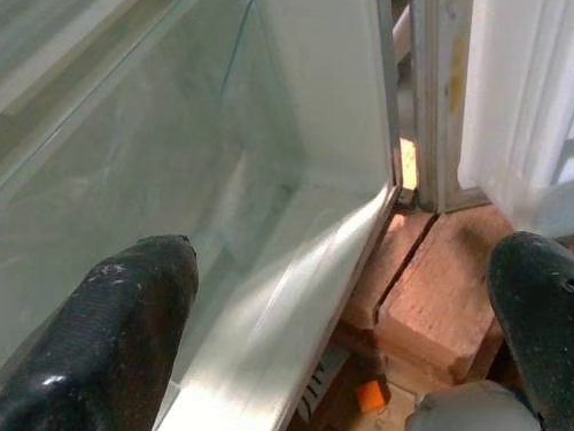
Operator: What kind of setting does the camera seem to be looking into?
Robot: It looks like a cluttered corner where a pale-framed clear panel stands near an upright post and some reddish-brown blocks.
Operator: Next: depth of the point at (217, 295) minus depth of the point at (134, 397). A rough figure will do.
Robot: Something like 322 mm.
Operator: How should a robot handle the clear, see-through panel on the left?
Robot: It should grip it gently by the frame and avoid knocking or pressing on the panel, as it could crack.
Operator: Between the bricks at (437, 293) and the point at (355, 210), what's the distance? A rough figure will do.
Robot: It's about 106 mm.
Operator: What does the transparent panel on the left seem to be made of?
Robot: Glass or clear plastic
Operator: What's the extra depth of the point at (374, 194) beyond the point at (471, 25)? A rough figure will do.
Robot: Just about 161 mm.
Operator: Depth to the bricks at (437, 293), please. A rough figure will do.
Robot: Looks like 411 mm.
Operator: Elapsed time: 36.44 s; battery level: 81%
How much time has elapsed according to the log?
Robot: 36.44 s
